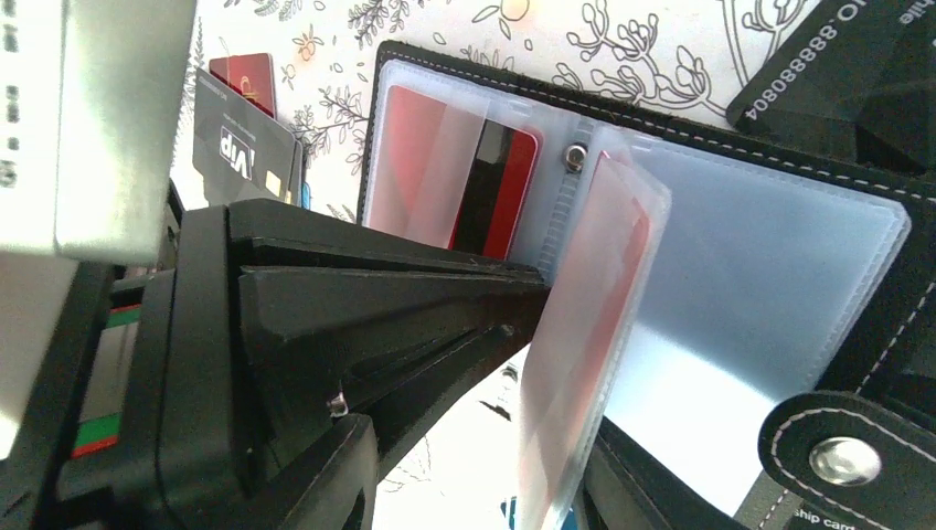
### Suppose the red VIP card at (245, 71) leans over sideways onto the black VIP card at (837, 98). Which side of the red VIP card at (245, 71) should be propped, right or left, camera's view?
Right.

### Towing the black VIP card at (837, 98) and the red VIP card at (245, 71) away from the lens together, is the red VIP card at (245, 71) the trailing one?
No.

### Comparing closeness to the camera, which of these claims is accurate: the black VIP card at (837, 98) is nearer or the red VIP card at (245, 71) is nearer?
The black VIP card is nearer.

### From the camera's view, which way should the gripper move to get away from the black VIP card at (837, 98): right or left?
Left.

